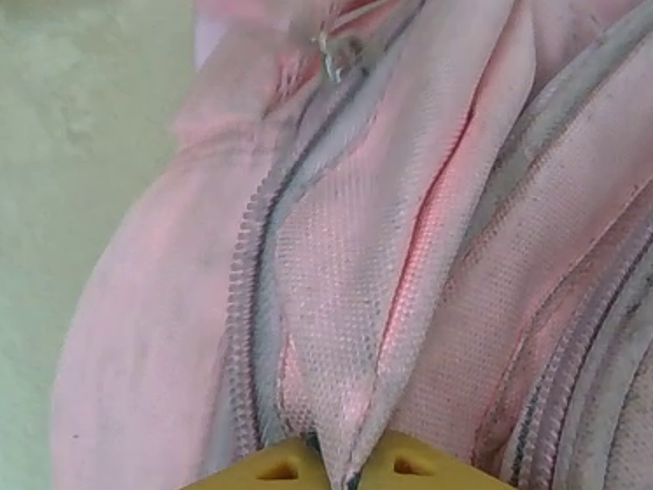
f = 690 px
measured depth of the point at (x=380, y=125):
107 mm
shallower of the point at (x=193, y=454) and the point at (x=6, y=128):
the point at (x=193, y=454)
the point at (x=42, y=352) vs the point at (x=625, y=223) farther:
the point at (x=42, y=352)
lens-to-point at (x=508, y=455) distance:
105 mm
